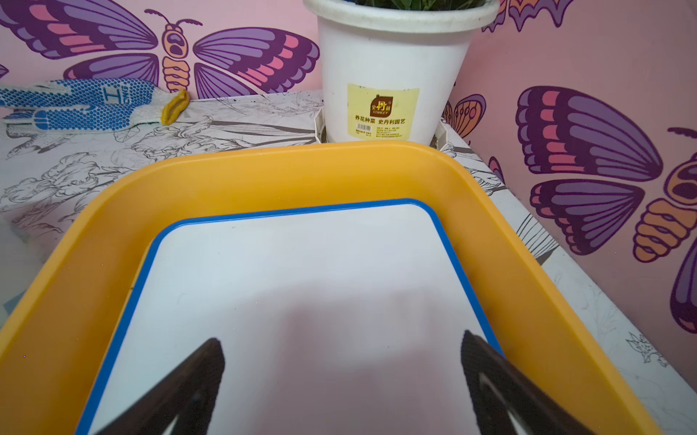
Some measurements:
**Question:** Is the shallow yellow-orange plastic storage box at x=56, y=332 found on the right side of the jaws from the camera's view?
**Answer:** No

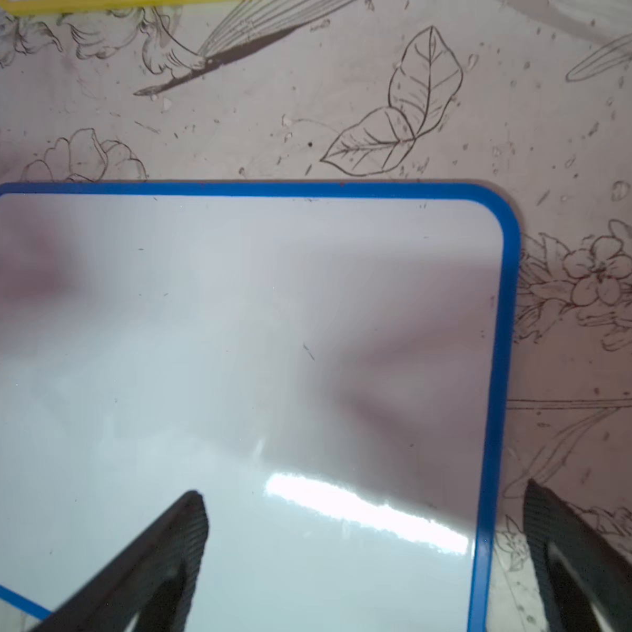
**Question:** Is the blue-framed whiteboard at x=253, y=343 found on the right side of the jaws from the camera's view?
**Answer:** No

